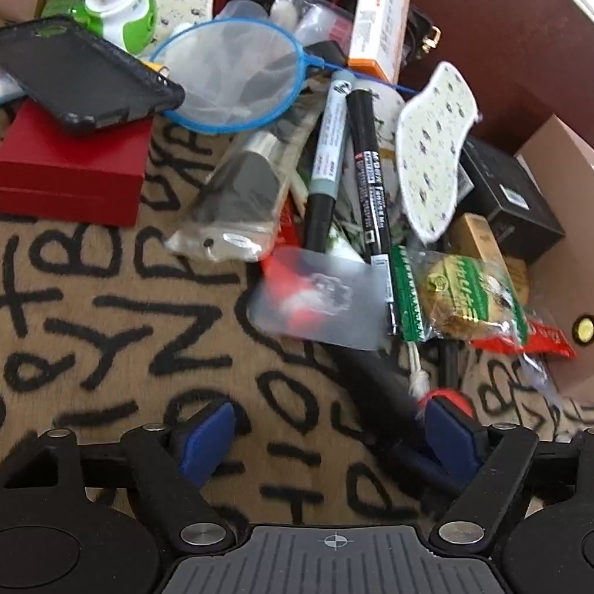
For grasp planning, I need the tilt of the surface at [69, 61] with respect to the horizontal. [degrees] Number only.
6
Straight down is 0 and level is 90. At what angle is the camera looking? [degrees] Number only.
46
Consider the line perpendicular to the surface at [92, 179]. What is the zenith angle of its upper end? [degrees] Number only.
86
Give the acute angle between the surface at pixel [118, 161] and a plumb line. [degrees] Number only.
80
